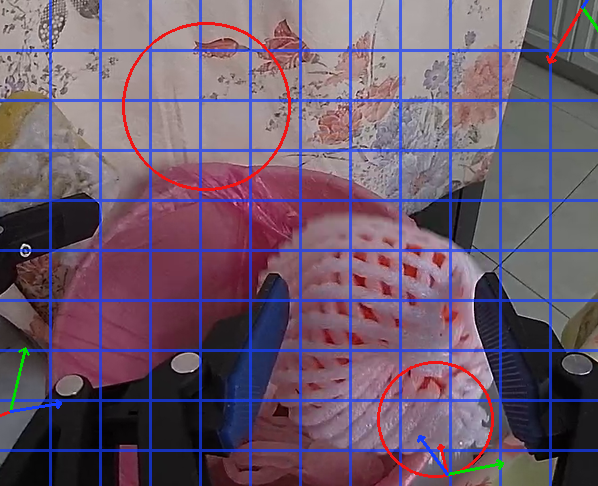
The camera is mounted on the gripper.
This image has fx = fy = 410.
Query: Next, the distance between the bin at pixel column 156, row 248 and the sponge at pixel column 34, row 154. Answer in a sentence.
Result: A string stretched from the bin at pixel column 156, row 248 to the sponge at pixel column 34, row 154 would measure 169 mm.
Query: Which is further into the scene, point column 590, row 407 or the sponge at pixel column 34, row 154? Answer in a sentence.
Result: In this photo, of point column 590, row 407 and the sponge at pixel column 34, row 154, the more distant one is the sponge at pixel column 34, row 154.
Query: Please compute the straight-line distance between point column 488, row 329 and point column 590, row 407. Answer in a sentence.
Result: In the real scene, point column 488, row 329 and point column 590, row 407 are separated by 47 mm, point to point.
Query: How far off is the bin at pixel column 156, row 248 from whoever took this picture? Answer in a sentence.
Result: From the lens, the bin at pixel column 156, row 248 is about 294 mm away.
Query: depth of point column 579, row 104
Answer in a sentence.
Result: The distance from the camera to point column 579, row 104 is 1289 mm.
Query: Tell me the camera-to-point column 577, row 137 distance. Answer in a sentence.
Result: The camera is separated from point column 577, row 137 by 1188 mm.
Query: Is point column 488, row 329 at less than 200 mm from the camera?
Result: Yes.
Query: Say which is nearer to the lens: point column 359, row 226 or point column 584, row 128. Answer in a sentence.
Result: When point column 359, row 226 and point column 584, row 128 are compared by distance to the camera, the closer is point column 359, row 226.
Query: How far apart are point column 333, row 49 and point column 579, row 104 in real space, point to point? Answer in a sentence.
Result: The actual distance between point column 333, row 49 and point column 579, row 104 is close to 1501 mm.
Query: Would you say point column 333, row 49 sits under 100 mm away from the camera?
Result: No.
